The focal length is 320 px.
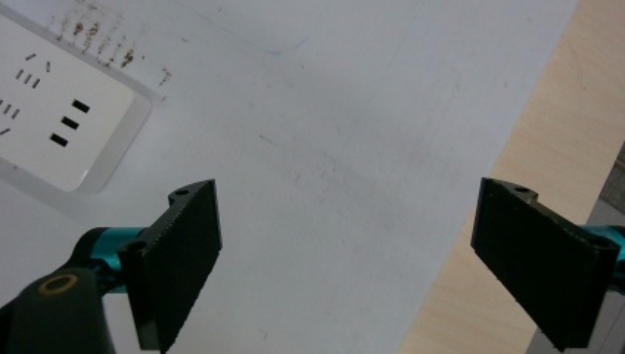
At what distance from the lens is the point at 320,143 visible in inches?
10.42

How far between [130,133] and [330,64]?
169 millimetres

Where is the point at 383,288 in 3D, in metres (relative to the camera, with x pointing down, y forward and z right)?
(0.092, 0.262, 0.059)

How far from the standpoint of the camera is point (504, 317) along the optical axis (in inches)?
10.90

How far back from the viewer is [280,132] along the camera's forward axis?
0.263m

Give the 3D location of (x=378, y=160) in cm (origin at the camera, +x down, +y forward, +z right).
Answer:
(-1.4, 26.7, 5.5)

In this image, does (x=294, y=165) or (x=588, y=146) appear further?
(x=588, y=146)

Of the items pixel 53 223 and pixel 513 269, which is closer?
pixel 513 269

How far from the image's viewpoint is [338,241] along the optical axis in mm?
261

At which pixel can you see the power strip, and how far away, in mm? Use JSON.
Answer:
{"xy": [50, 123], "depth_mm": 222}

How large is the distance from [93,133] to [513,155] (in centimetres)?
34.1

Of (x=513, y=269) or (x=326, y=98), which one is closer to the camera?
(x=513, y=269)

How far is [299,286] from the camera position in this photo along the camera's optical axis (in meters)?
0.257

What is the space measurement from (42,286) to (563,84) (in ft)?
1.265

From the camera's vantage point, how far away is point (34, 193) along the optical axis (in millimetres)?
246

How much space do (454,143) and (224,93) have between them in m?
0.197

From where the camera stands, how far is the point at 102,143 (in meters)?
0.224

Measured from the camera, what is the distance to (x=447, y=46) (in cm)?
27.7
